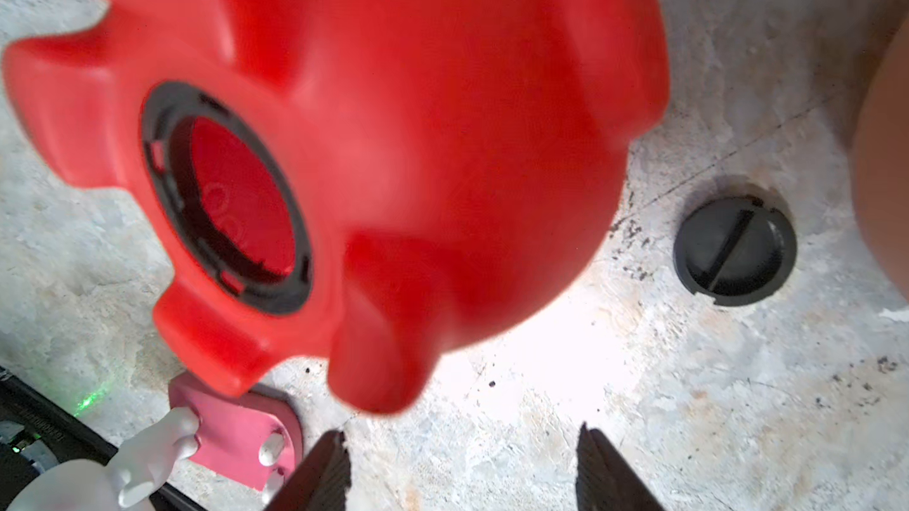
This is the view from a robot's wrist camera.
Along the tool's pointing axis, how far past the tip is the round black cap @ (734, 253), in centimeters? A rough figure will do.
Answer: 6
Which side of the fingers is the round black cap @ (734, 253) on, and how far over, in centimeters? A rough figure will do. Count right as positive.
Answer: 9
